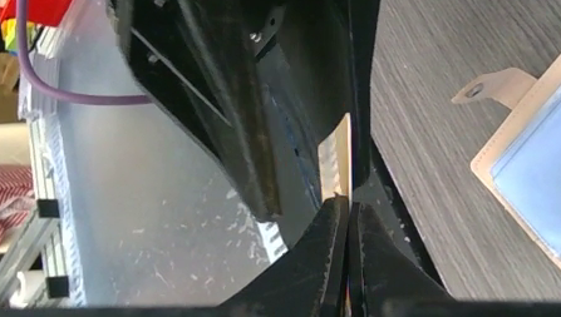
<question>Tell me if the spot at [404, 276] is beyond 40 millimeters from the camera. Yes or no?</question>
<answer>Yes.</answer>
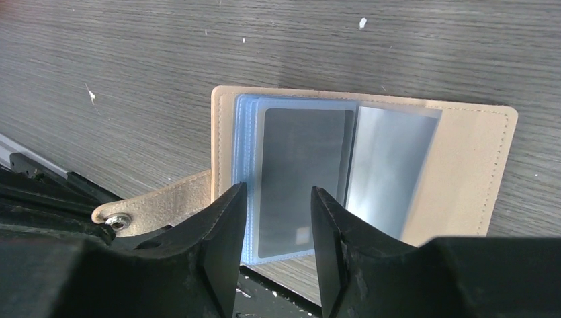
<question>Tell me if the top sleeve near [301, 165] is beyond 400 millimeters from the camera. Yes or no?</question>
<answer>No.</answer>
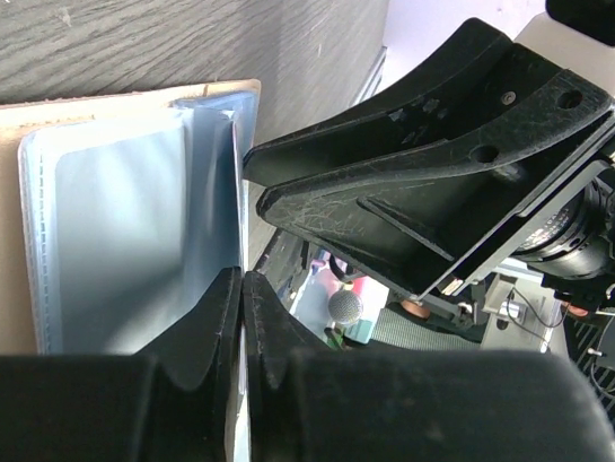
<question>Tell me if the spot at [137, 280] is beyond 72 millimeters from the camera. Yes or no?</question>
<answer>Yes.</answer>
